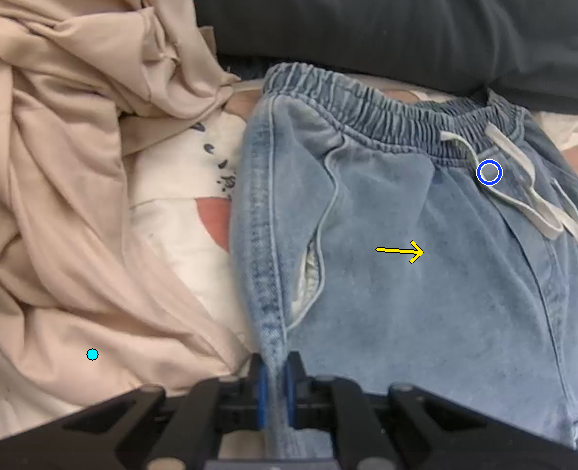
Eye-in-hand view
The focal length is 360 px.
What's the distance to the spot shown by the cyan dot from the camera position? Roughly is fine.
12 centimetres

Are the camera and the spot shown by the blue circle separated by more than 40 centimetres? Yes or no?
No

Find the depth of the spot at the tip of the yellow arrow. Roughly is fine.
23 centimetres

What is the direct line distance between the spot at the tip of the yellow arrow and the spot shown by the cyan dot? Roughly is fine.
20 centimetres

